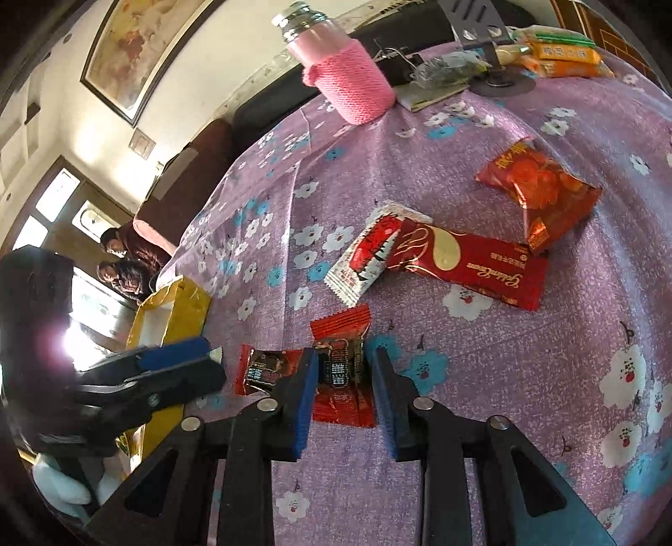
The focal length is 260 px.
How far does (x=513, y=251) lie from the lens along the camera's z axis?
0.333 feet

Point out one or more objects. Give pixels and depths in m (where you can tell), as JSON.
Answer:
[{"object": "red foil bag", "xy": [542, 189], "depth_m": 0.086}, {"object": "phone stand", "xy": [487, 38]}, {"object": "white-and-red packet", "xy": [365, 261], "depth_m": 0.150}, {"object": "long red bar packet", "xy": [470, 264], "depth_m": 0.112}]

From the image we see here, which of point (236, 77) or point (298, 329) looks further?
point (236, 77)

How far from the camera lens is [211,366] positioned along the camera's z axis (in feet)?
0.367

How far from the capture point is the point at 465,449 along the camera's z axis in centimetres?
6.2

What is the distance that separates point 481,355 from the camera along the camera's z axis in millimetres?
99

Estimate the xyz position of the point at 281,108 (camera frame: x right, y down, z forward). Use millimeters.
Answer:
(-342, -1011, 1163)

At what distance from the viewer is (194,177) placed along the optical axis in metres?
1.245

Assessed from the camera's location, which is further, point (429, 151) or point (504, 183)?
point (429, 151)

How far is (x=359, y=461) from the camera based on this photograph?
105 millimetres

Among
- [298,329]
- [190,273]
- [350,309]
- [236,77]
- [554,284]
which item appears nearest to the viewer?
[554,284]

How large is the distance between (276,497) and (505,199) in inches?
8.81

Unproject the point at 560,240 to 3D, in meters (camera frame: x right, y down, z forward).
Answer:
(0.108, -0.024, 0.093)

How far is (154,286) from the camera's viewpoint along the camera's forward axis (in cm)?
154.6

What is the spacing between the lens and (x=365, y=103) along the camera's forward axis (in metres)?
0.246

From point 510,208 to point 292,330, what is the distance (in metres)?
0.159

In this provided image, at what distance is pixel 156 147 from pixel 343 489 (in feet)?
8.855

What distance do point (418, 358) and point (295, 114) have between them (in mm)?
567
